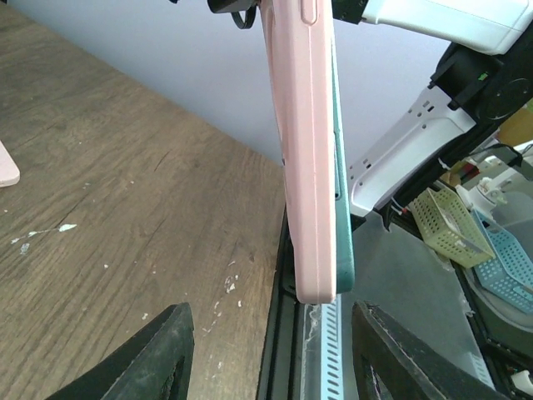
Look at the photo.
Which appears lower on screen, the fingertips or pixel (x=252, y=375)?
In the image, pixel (x=252, y=375) appears lower than the fingertips.

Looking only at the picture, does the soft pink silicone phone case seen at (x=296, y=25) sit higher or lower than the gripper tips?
In the picture, the soft pink silicone phone case seen at (x=296, y=25) appears higher than the gripper tips.

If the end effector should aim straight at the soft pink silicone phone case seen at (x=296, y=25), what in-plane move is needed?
Lining the jaws up with the soft pink silicone phone case seen at (x=296, y=25) requires a translation of 6 millimetres right and 77 millimetres up.

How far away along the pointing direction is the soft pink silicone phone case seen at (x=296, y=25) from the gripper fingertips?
The gripper's remaining advance to be level with the soft pink silicone phone case seen at (x=296, y=25) is 14 millimetres.

